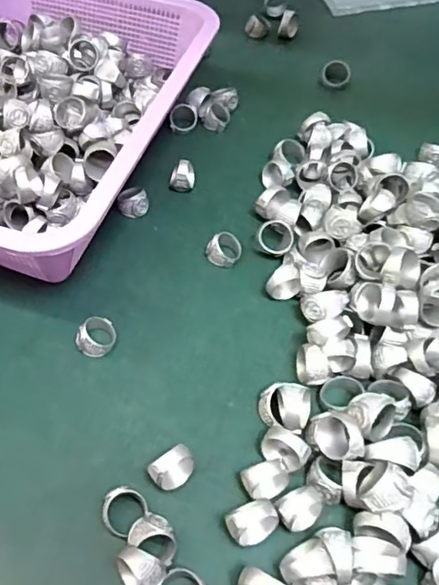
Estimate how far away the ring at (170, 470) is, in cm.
29.6
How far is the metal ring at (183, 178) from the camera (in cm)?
43.6
